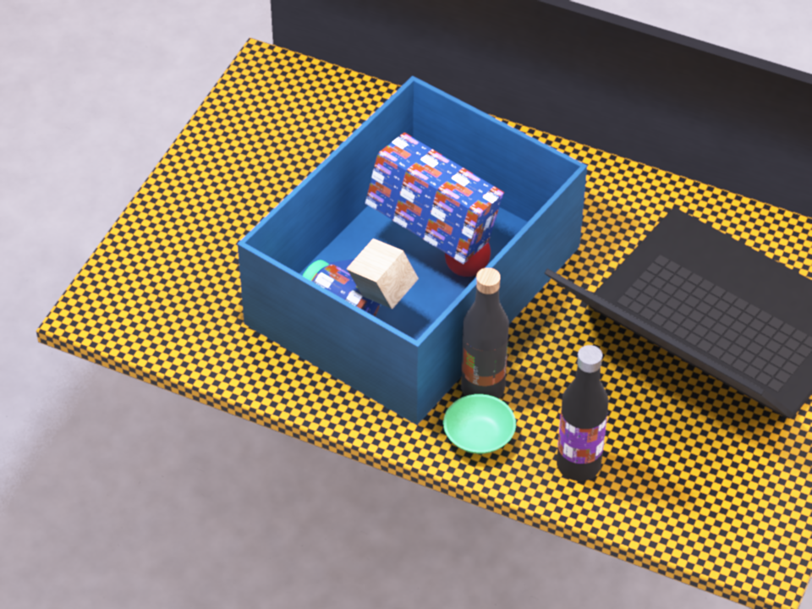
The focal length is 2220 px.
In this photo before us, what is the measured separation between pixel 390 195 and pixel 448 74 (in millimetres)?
472

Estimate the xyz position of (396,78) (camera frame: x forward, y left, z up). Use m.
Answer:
(3.561, 0.016, 0.362)

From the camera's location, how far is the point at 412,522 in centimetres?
386.2

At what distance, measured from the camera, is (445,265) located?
318.7cm

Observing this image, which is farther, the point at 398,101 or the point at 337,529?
the point at 337,529

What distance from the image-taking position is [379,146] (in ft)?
10.495

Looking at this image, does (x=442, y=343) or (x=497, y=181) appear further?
(x=497, y=181)

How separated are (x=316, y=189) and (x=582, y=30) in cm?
50.7

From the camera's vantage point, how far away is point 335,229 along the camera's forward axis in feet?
10.518

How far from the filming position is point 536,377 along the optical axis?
305.9cm

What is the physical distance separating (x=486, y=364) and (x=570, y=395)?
16.5cm

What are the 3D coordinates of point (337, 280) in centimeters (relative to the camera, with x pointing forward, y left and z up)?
(307.4, 9.4, 3.3)

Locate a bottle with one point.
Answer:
(583, 419)

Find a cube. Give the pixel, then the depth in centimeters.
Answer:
(382, 273), 298.4 centimeters

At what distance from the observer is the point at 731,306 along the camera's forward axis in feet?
10.257

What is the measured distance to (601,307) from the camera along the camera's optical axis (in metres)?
2.960

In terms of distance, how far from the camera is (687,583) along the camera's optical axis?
113.17 inches

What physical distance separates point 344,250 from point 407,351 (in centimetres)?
34.7

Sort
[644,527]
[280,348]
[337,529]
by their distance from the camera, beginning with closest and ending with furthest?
[644,527] < [280,348] < [337,529]
